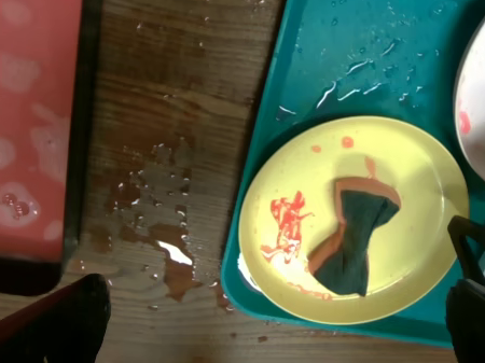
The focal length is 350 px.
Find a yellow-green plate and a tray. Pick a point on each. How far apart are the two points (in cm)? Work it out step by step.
Yellow-green plate: at (365, 147), depth ≈ 27.6 cm
Tray: at (377, 29), depth ≈ 25.0 cm
Difference in the image plane ≈ 8.3 cm
Depth difference = 27.6 − 25.0 = 2.6 cm
Total distance = √(difference in the image plane² + depth difference²) = √(8.3² + 2.6²) = 8.7 cm
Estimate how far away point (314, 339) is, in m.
0.343
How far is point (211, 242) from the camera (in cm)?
29.9
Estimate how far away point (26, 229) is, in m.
0.276
